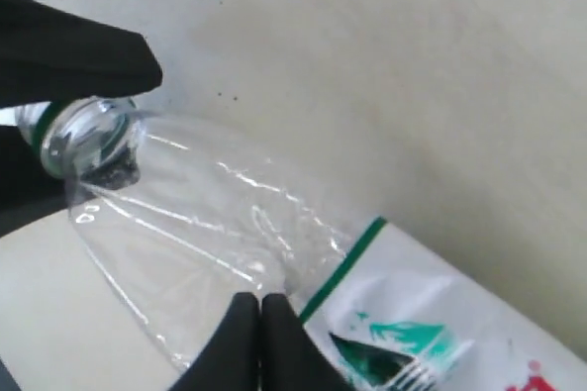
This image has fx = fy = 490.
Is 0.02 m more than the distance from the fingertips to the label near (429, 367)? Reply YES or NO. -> NO
